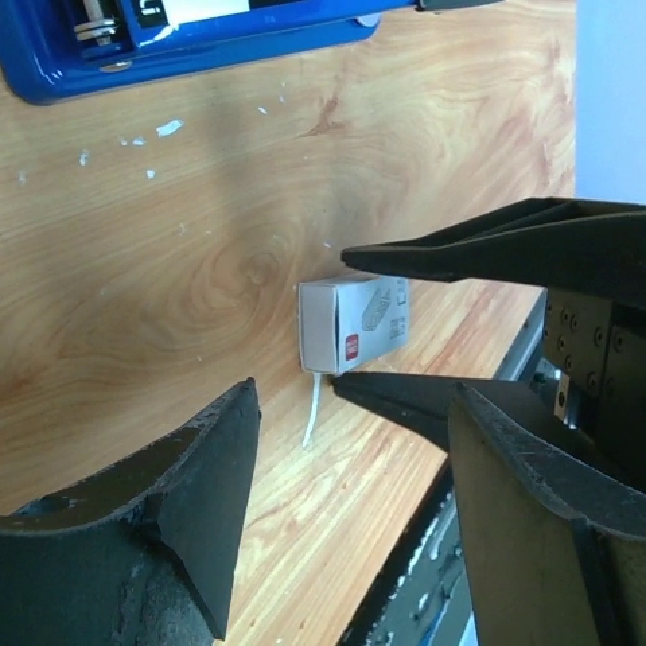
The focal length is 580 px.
1. Can the hand, opened 2in, get around the small white box?
yes
2. which is deeper the blue stapler or the small white box
small white box
3. How much distance lies between the blue stapler at (x=148, y=32) and the small white box at (x=354, y=312), point to point? Give it in inches.
4.6
